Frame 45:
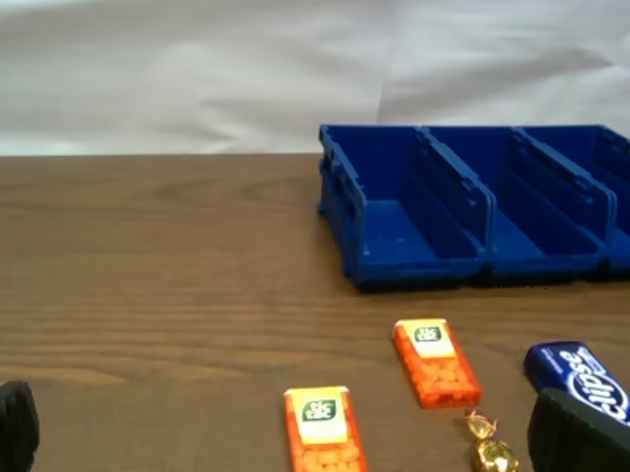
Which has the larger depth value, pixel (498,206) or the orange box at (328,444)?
Pixel (498,206)
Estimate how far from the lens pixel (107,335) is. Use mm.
340 mm
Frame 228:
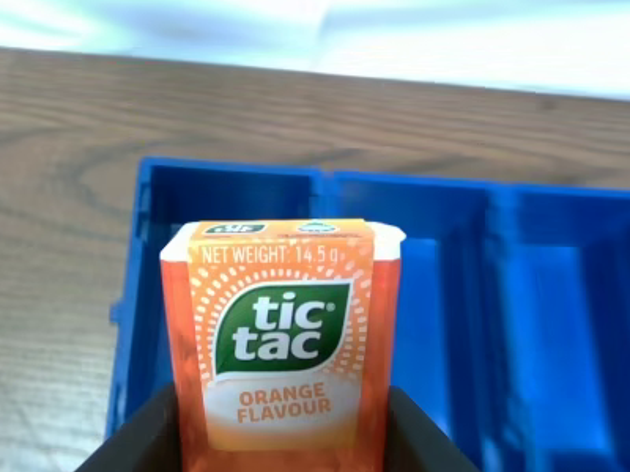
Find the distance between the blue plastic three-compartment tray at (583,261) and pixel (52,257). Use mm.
358 mm
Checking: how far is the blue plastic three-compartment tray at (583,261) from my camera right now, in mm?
366 mm
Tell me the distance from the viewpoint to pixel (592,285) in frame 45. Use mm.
442 mm
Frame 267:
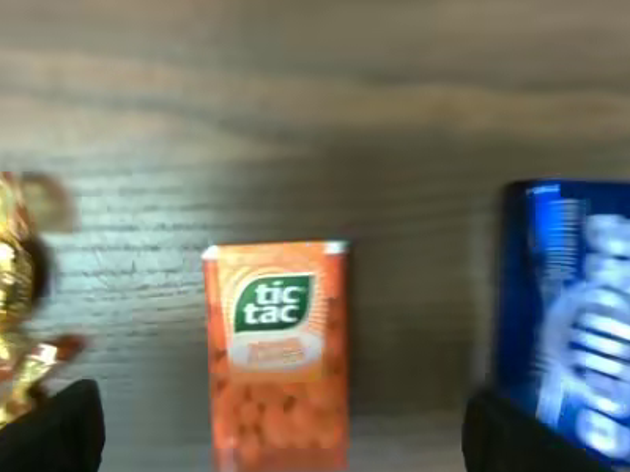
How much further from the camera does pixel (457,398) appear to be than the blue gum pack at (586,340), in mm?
29 mm
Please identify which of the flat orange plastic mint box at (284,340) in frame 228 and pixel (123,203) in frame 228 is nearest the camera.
The flat orange plastic mint box at (284,340) in frame 228
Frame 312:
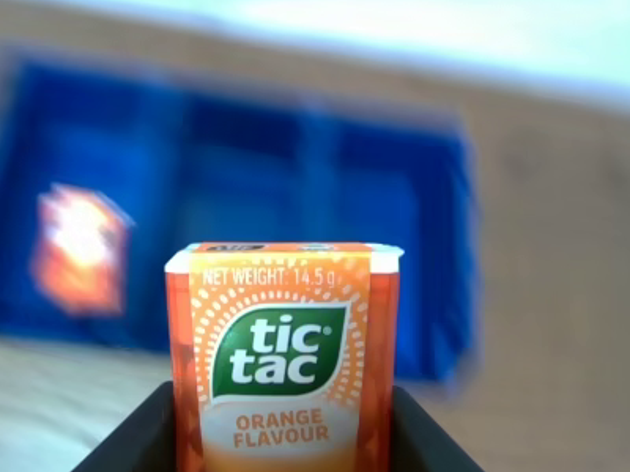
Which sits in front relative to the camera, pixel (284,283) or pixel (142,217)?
Pixel (284,283)
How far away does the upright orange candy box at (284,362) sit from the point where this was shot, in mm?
79 mm
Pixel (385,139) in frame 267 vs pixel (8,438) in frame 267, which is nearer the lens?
Pixel (8,438) in frame 267
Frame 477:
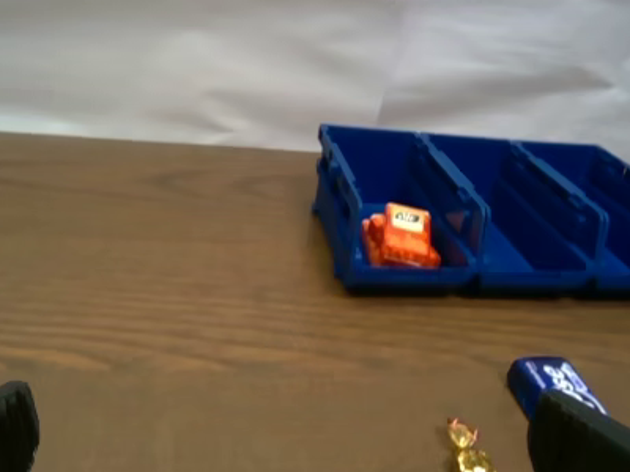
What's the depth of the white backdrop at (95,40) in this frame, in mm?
515 mm
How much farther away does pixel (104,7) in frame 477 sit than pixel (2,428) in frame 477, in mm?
414 mm
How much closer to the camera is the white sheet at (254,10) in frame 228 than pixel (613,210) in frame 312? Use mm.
137 mm
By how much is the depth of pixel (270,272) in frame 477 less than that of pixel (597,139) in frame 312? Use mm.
71 mm
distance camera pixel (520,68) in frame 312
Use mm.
474 mm
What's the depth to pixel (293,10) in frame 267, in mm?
157 mm
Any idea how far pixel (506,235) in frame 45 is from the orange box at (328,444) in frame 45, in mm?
296 mm
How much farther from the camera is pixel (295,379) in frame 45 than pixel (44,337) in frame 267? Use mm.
178 mm
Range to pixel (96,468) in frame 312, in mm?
66 mm
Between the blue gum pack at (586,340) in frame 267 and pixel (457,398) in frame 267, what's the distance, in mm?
45 mm
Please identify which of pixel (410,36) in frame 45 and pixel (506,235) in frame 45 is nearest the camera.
Pixel (506,235) in frame 45
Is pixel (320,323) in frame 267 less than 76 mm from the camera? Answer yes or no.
No
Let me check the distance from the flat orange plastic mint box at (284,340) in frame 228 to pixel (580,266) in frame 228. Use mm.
352 mm
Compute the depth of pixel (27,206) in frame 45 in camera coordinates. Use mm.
473 mm
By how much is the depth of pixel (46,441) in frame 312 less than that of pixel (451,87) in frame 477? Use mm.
306 mm
